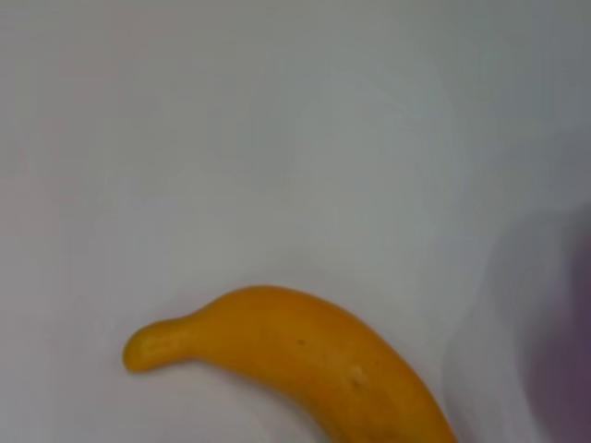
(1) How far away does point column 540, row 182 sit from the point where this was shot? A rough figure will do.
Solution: 11 inches
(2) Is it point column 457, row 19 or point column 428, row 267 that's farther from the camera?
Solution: point column 457, row 19
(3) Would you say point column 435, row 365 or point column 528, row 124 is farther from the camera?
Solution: point column 528, row 124
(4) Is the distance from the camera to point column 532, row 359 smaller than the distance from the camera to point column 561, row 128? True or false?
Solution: true
